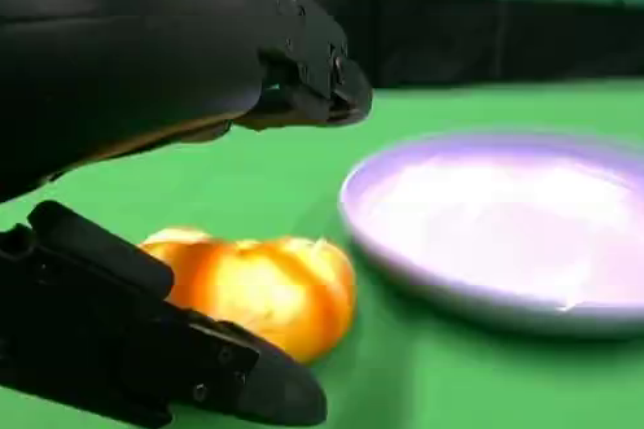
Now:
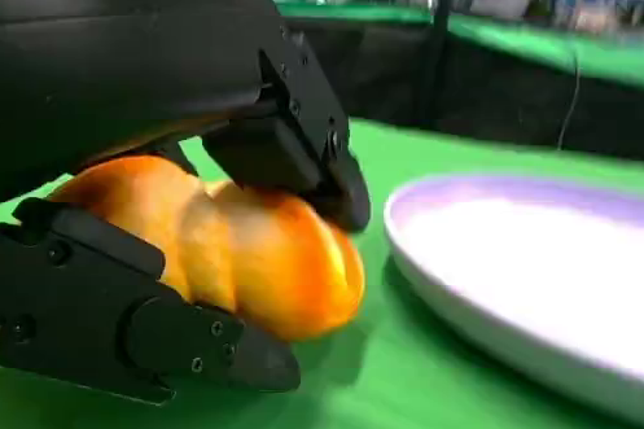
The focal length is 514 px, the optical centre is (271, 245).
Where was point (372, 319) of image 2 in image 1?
hidden
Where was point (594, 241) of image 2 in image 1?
[511, 186]
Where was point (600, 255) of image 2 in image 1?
[516, 199]
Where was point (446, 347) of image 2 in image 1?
[400, 306]
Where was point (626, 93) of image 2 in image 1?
[547, 8]
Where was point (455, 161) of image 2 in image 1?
[396, 121]
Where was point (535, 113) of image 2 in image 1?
[468, 40]
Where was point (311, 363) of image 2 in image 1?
hidden
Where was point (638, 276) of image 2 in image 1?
[544, 212]
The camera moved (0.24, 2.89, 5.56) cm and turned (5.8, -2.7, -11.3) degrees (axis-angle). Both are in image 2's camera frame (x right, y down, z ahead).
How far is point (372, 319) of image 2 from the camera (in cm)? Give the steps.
In image 1: hidden, so can't triangulate
Depth: about 18.6 cm
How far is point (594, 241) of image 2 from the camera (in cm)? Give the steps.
In image 1: (511, 186)
Lens distortion: small
Corrected for the turn = (511, 186) rotated by (-5.8, 2.7, 11.3) degrees = (543, 289)
Disparity in x = 543 - 594 = -51 px
Pixels from centre = 543 - 271 = 272 px
Depth = (focal length * move right - pixels from centre * move ahead) / disparity = (514 * 0.24 - 272 * 5.56) / (-51) = (123.36 - 1512.32) / (-51) = -1388.96 / (-51) = 27.2 cm
